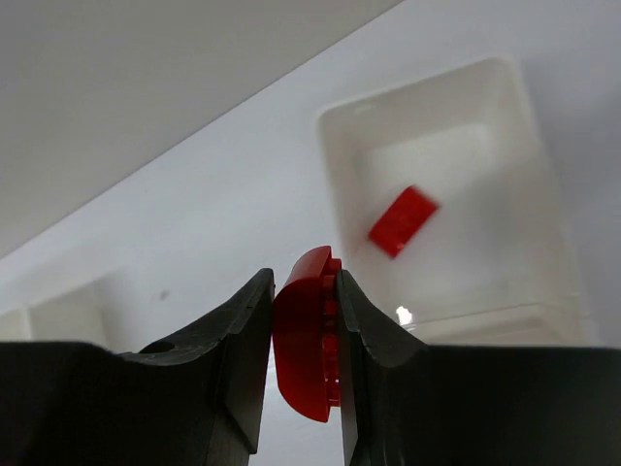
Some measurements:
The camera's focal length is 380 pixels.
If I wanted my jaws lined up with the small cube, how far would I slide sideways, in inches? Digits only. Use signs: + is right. +3.4
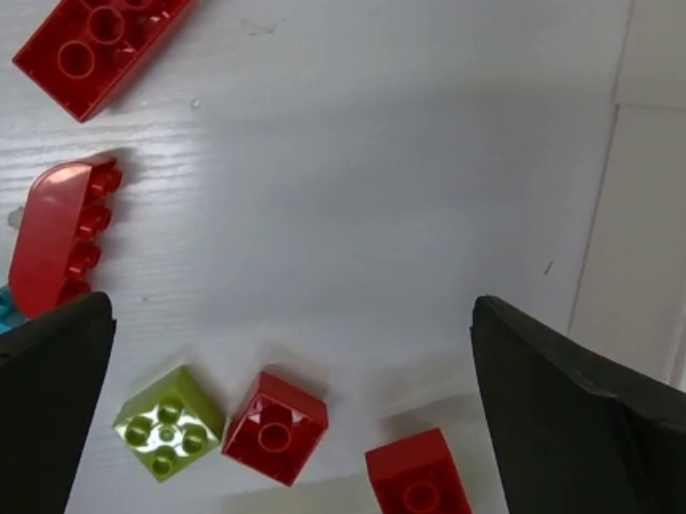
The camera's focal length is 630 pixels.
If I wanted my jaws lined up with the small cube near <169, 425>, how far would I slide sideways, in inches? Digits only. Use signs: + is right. -2.0
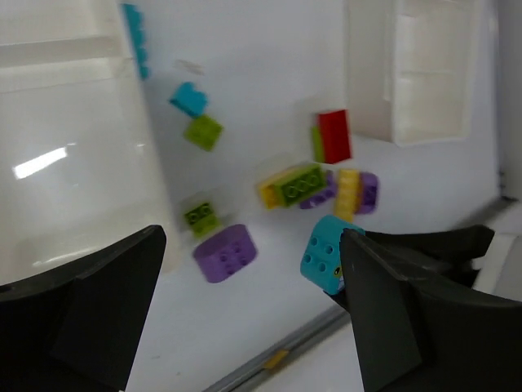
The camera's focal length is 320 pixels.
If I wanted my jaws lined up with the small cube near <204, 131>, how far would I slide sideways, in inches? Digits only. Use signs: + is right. -2.2
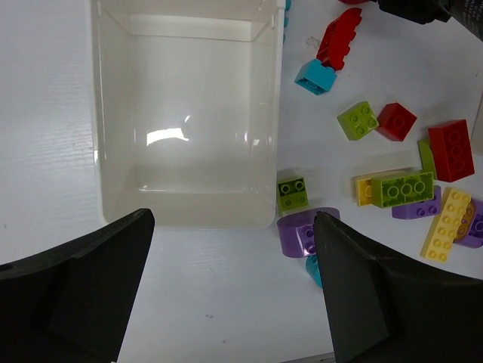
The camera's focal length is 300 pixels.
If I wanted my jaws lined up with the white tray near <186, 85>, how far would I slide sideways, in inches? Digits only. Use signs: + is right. -2.1
